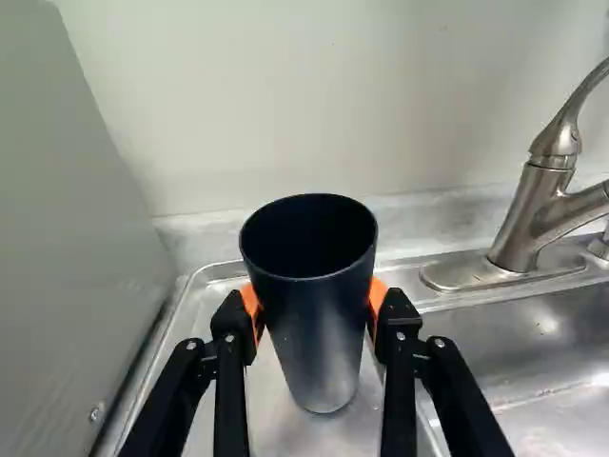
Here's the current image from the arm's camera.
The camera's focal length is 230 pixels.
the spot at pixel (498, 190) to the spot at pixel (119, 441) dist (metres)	0.555
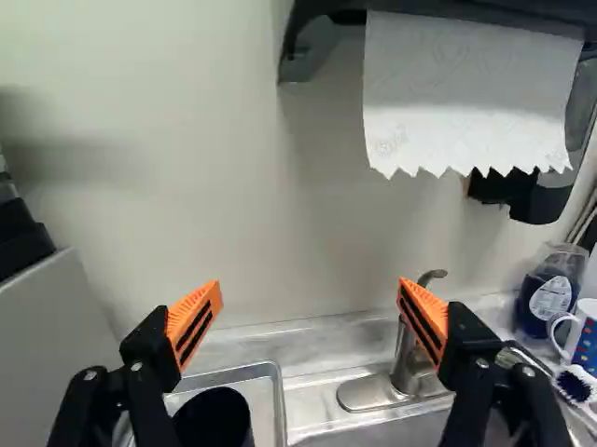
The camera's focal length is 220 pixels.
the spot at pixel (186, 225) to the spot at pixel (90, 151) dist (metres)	0.158
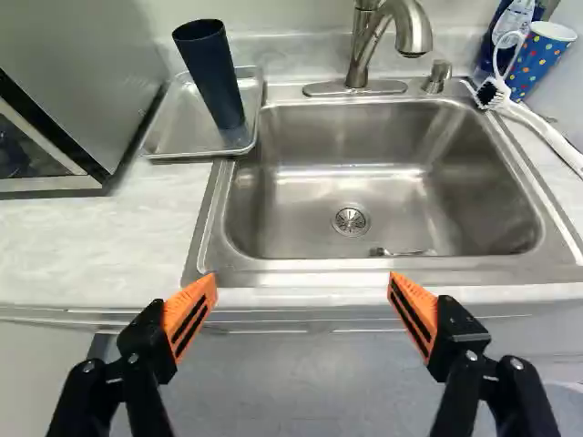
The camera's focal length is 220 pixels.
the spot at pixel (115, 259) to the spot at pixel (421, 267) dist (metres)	0.478
